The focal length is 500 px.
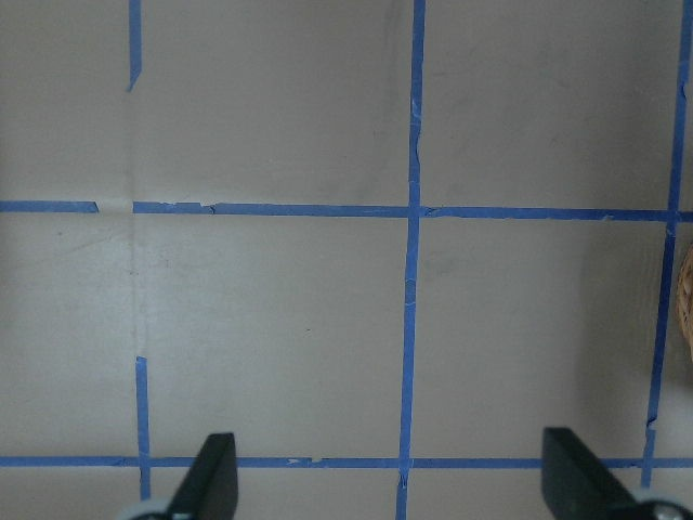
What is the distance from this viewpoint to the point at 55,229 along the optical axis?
445mm

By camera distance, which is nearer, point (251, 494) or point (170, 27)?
point (170, 27)

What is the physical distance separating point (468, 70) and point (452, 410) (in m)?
0.307

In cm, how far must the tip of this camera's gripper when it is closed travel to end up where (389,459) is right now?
34.6

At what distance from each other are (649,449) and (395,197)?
34.6 centimetres

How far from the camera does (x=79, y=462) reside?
472mm

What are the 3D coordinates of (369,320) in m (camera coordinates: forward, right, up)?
(0.461, 0.019, -0.055)

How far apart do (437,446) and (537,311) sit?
0.520 ft

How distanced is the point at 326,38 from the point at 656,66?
290 mm

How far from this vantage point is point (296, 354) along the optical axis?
18.26 inches

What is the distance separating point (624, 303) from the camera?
46.5 cm

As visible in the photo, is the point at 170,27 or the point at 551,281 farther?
the point at 551,281

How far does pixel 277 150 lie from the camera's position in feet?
1.445

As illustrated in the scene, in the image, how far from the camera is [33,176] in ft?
1.439

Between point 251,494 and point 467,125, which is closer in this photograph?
point 467,125

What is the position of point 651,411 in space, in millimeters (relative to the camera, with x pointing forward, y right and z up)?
(479, 289, -144)

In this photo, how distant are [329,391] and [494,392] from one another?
154 mm

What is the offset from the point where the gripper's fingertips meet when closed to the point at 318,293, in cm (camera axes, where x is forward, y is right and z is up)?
(29.7, -3.9, 2.8)

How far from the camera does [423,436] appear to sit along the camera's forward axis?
0.477 m

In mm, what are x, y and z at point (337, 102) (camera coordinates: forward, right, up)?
(436, -10, 137)

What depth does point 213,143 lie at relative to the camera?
43.9 cm

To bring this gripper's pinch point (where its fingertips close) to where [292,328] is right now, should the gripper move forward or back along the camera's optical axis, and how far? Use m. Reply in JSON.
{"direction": "forward", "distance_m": 0.300}

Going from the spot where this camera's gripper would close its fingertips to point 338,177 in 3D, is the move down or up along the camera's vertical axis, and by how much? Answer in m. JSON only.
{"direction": "up", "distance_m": 0.131}

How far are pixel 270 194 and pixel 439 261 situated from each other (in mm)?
163

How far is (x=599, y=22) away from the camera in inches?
17.04
